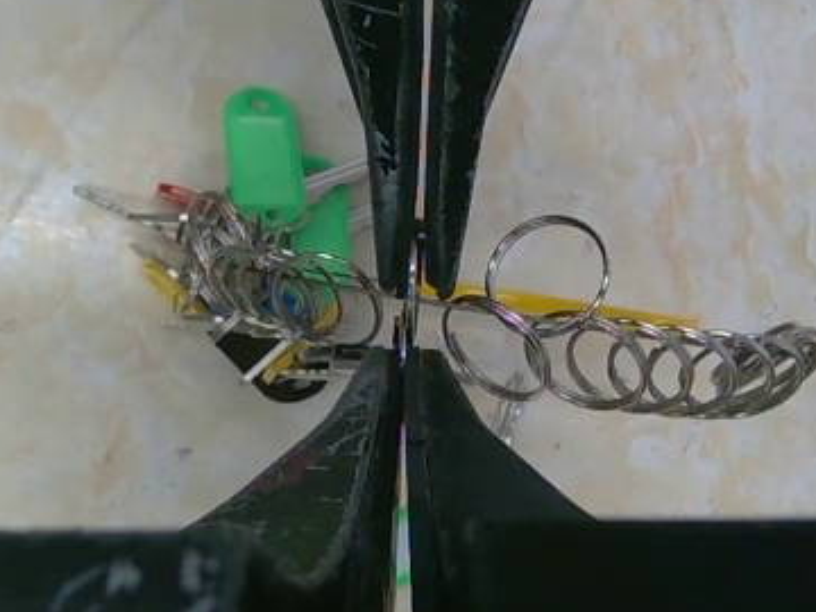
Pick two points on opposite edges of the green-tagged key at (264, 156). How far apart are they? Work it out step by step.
Physical span ≈ 2.2 cm
Edge pixels: (226, 160), (301, 153)
Span in pixels = sqrt((301 - 226)^2 + (160 - 153)^2) = 75 px
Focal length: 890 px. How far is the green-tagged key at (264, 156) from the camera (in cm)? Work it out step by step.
Depth = focal length * physical span / span in pixels = 890 * 2.2 / 75 = 26.1 cm
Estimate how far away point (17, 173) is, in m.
0.26
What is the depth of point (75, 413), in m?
0.26
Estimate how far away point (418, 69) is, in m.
0.13
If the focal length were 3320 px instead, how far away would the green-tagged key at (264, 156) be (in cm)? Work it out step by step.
Depth = focal length * physical span / span in pixels = 3320 * 2.2 / 75 = 97.4 cm
